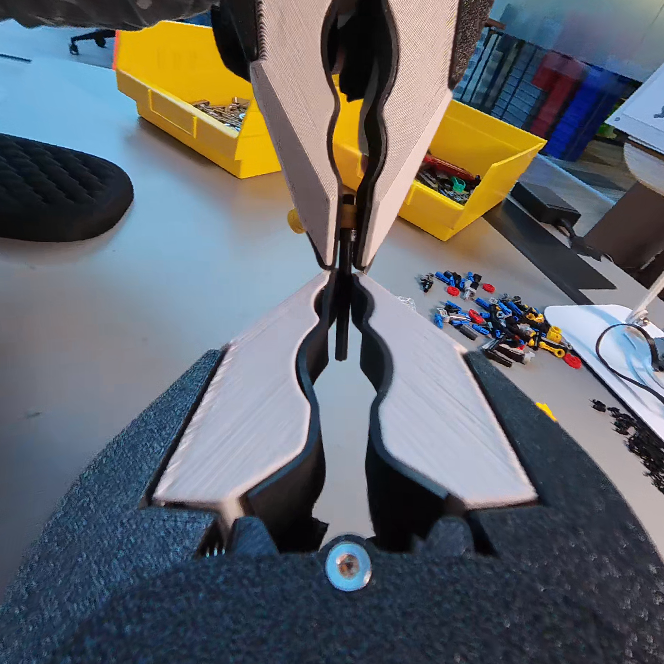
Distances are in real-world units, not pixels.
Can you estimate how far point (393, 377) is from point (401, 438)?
1.8 cm.
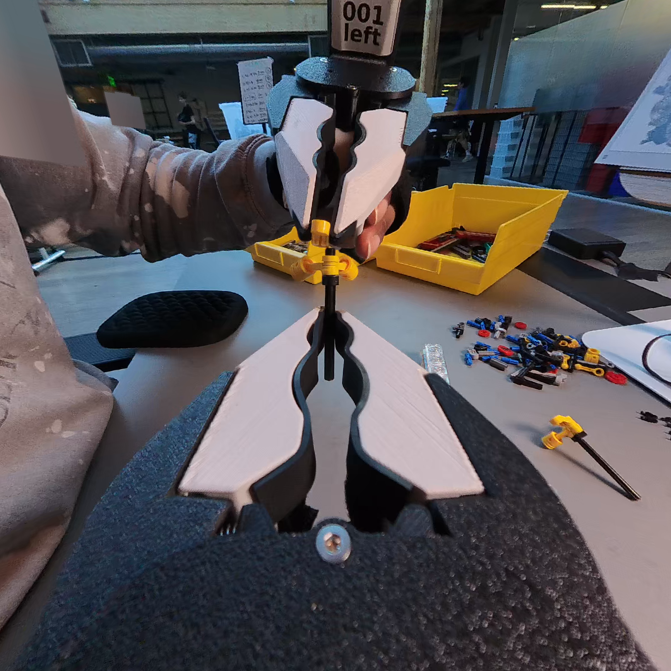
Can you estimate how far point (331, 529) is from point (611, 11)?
574.7 cm.
